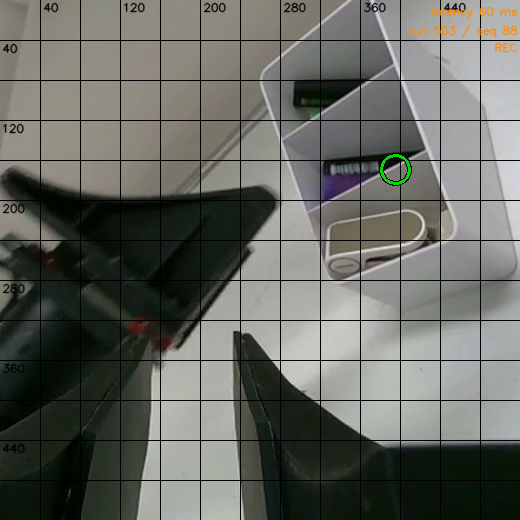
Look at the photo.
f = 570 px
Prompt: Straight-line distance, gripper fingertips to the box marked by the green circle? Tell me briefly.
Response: 23.3 centimetres from the fingertips.

